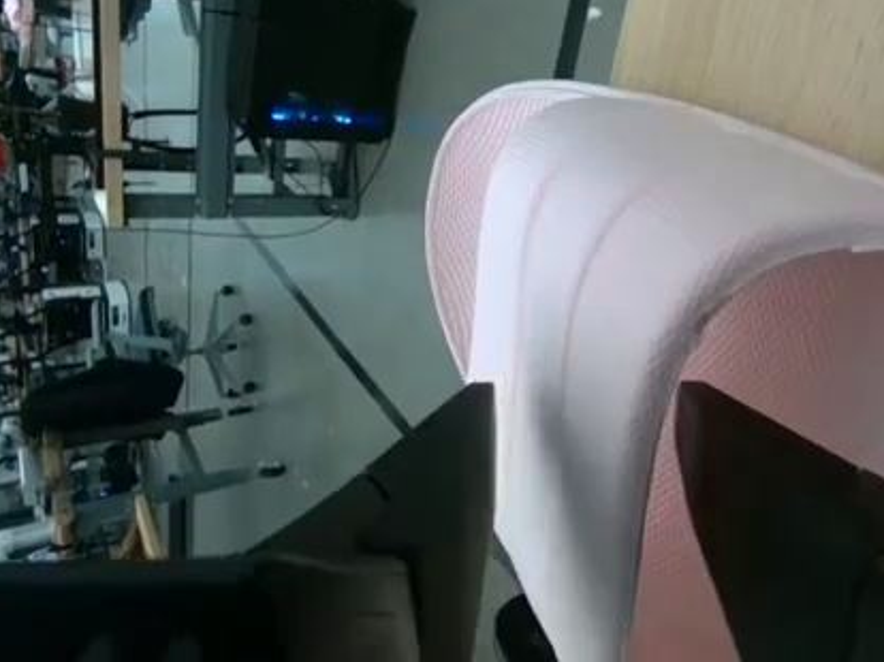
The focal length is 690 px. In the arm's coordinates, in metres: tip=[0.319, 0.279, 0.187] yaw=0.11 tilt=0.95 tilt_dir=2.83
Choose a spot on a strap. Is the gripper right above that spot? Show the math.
Strap: pixel (575, 321)
Going straight down, the gripper lands at: (580, 405)
Error right in the image ~ -0.001 m
Error up in the image ~ 0.013 m
Image right, in the arm's axes = (cos(yaw), sin(yaw)) = (cos(0.11), sin(0.11)) = (0.994, 0.110)
Image up, in the arm's axes = (-sin(yaw), cos(yaw)) = (-0.110, 0.994)
Move = error right * image right + error up * image up = -0.001 * (0.994, 0.110) + 0.013 * (-0.110, 0.994) = (-0.002, 0.013) m
Target = tip + move = (0.319, 0.279) + (-0.002, 0.013) = (0.317, 0.292) m
Distance to move = sqrt((-0.002)**2 + 0.013**2) = 0.013 m
Lined up (within 0.02 m)? 0.013 < 0.02, so yes
